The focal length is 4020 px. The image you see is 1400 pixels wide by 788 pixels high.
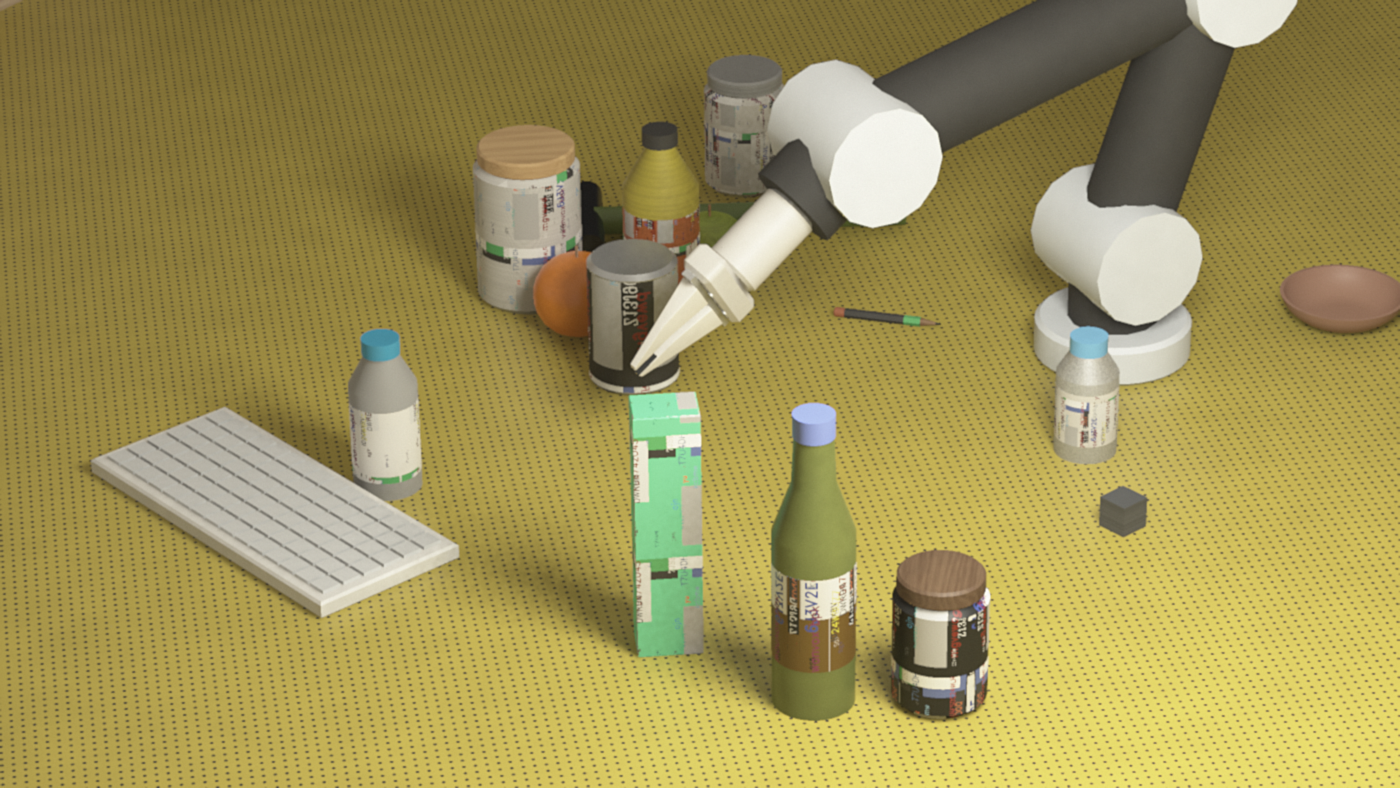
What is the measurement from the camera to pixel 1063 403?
3.155 m

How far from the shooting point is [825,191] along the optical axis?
3110mm

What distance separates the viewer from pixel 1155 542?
10.044 ft

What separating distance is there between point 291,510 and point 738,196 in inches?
26.69

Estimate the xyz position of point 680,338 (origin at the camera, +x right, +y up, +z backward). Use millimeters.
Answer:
(-15, 43, -3140)

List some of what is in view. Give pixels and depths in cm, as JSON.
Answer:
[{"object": "box", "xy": [666, 523], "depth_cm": 287.3}]

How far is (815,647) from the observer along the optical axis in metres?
2.818

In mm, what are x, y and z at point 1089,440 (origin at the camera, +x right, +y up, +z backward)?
(306, -37, -3160)

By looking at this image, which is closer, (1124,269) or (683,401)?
(683,401)

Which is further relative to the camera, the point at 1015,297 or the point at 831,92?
the point at 1015,297

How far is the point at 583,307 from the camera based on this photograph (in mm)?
3333

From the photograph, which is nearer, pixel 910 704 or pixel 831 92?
pixel 910 704

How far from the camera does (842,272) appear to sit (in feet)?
11.400

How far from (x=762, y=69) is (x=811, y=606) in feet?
2.935

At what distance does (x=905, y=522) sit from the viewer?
10.147 feet

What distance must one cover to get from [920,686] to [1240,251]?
2.660 feet

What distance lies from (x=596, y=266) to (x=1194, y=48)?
509 millimetres

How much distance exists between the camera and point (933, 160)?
3127mm
